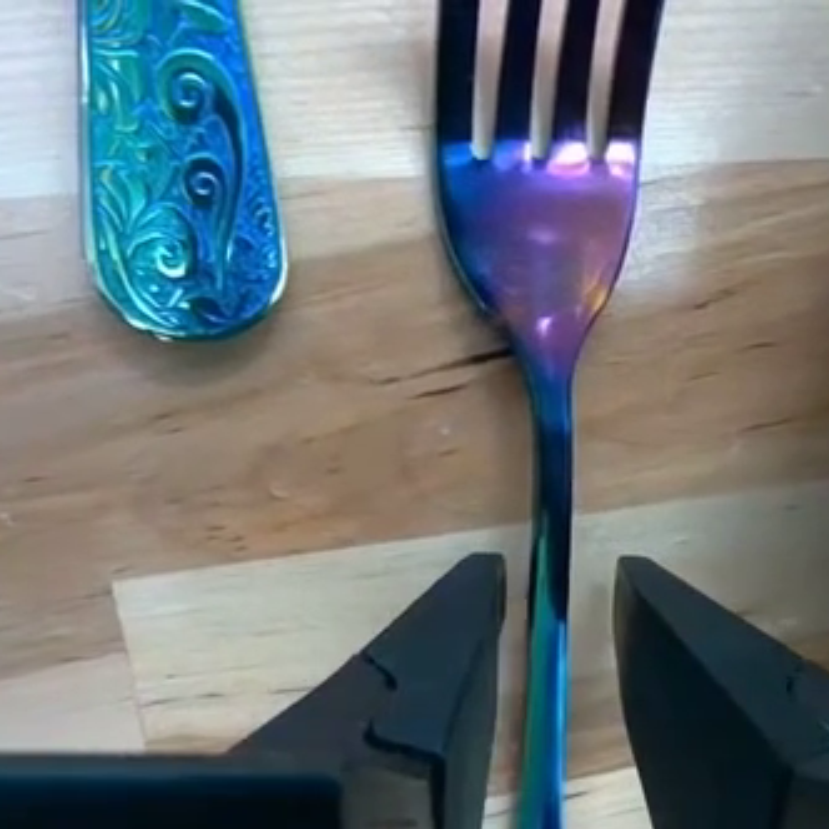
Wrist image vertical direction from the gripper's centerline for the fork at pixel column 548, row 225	Up
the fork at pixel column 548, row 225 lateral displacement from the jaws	Left by 0.004 metres
